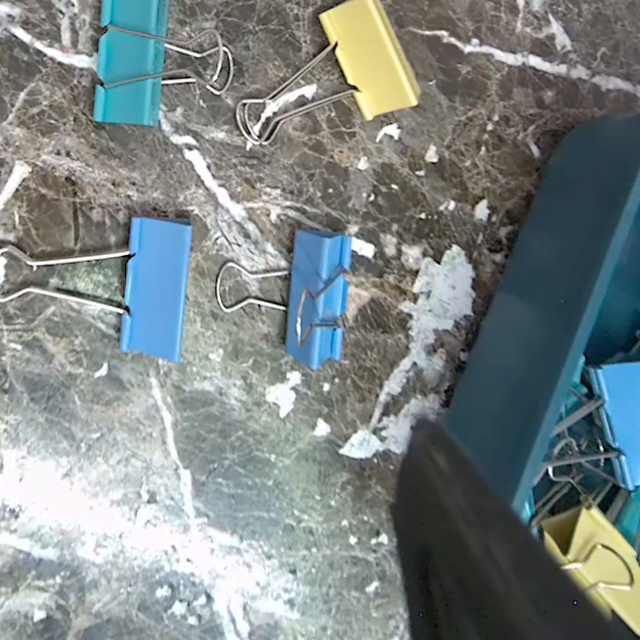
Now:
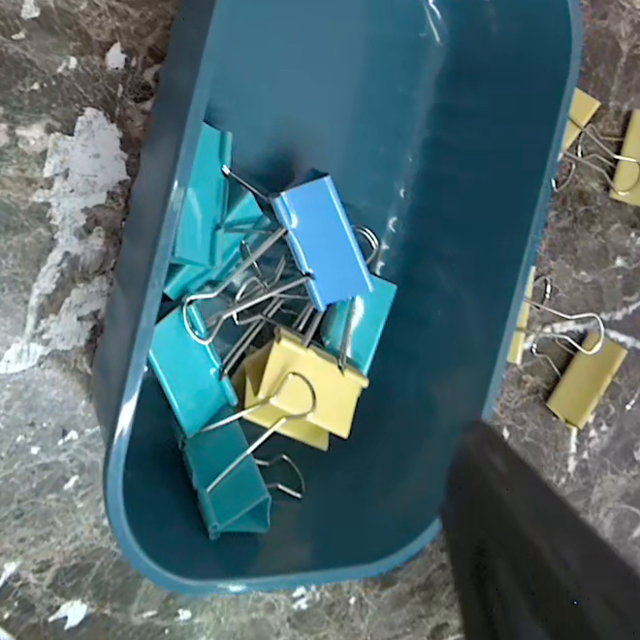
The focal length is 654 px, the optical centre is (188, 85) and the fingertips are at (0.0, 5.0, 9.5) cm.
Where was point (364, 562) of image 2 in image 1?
out of view
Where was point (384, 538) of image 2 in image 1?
out of view
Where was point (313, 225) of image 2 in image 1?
[626, 406]
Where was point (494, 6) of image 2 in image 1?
out of view
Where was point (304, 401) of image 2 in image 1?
[619, 576]
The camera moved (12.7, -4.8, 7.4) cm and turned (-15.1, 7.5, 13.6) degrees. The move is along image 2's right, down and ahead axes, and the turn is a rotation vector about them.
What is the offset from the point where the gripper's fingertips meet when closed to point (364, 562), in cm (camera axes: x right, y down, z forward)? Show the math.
In image 1: out of view, so can't triangulate
Depth ≈ 25.2 cm
Right of the camera ≈ 6.8 cm
Down from the camera ≈ 17.3 cm
From the fingertips = (right, down, depth) − fingertips = (6.8, 17.3, 25.2) − (0.0, 5.0, 9.5) = (6.8, 12.3, 15.7) cm
Between the fingers? no
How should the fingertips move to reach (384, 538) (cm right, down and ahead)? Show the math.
In image 1: out of view, so can't triangulate
Depth ≈ 26.3 cm
Right of the camera ≈ 7.9 cm
Down from the camera ≈ 17.1 cm
From the fingertips = (right, down, depth) − fingertips = (7.9, 17.1, 26.3) − (0.0, 5.0, 9.5) = (7.9, 12.1, 16.8) cm
Between the fingers? no
